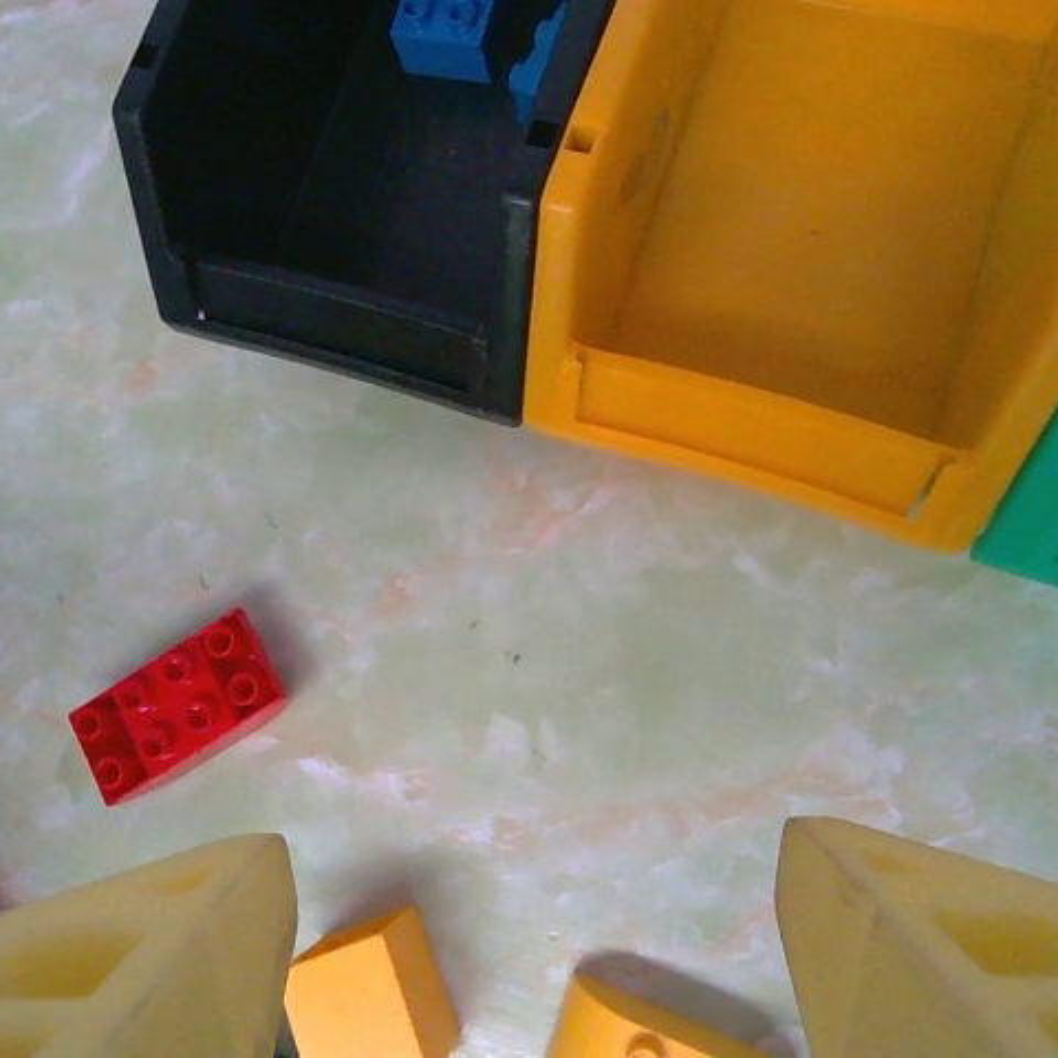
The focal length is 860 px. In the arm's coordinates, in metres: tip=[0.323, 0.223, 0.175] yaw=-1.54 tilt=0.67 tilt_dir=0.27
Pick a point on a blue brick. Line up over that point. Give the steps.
Blue brick: at (439, 34)
Spot straight below the gripper: (636, 774)
Offset right in the picture ≈ -0.050 m
Offset up in the picture ≈ 0.234 m
Picture right, in the arm's axes = (cos(yaw), sin(yaw)) = (cos(-1.54), sin(-1.54)) = (0.031, -1.000)
Picture up, in the arm's axes = (-sin(yaw), cos(yaw)) = (1.000, 0.031)
Move = offset right · picture right + offset up · picture up = -0.050 · (0.031, -1.000) + 0.234 · (1.000, 0.031) = (0.232, 0.057) m
Target = tip + move = (0.323, 0.223) + (0.232, 0.057) = (0.555, 0.280) m
Distance to move = √(0.232² + 0.057²) = 0.239 m
Lined up to begin with (within 0.02 m)? 0.239 ≥ 0.02, so no
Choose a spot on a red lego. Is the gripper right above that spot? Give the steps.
Red lego: at (214, 688)
Spot straight below the gripper: (636, 774)
Offset right in the picture ≈ -0.121 m
Offset up in the picture ≈ 0.027 m
Picture right, in the arm's axes = (cos(yaw), sin(yaw)) = (cos(-1.54), sin(-1.54)) = (0.031, -1.000)
Picture up, in the arm's axes = (-sin(yaw), cos(yaw)) = (1.000, 0.031)
Move = offset right · picture right + offset up · picture up = -0.121 · (0.031, -1.000) + 0.027 · (1.000, 0.031) = (0.023, 0.122) m
Target = tip + move = (0.323, 0.223) + (0.023, 0.122) = (0.346, 0.345) m
Distance to move = √(0.023² + 0.122²) = 0.124 m
Lined up (within 0.02 m)? 0.124 ≥ 0.02, so no
